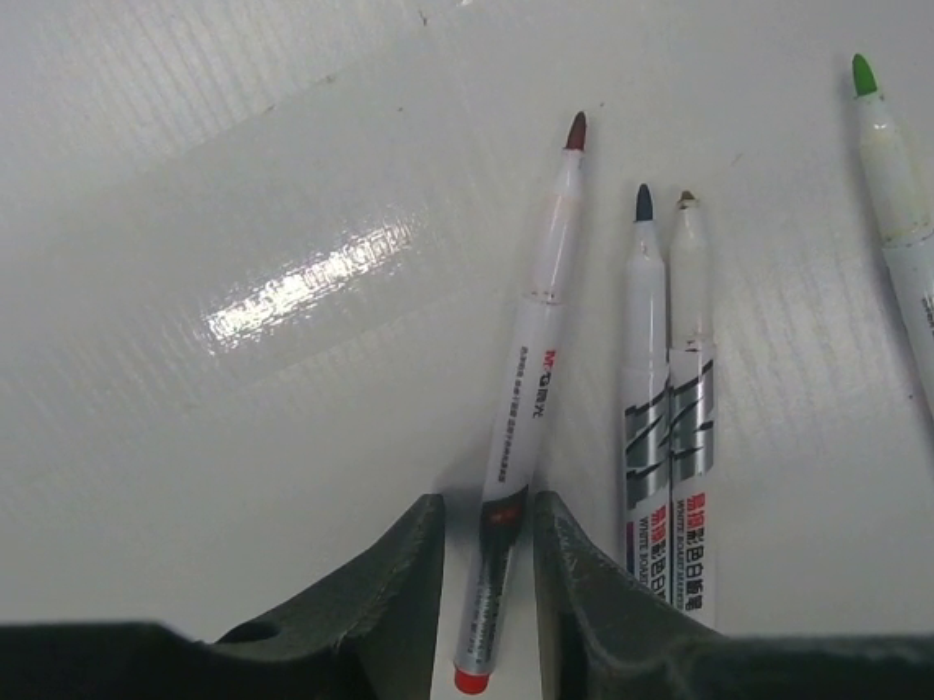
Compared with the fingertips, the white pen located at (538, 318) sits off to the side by 1 cm right.
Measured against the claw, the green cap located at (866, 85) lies right.
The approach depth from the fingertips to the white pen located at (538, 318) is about 2 cm.
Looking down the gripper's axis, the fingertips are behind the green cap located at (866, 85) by 4 cm.
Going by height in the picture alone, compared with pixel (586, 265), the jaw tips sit lower.
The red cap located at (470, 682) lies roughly 5 cm from the fingertips.
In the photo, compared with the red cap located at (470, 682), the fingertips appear higher.
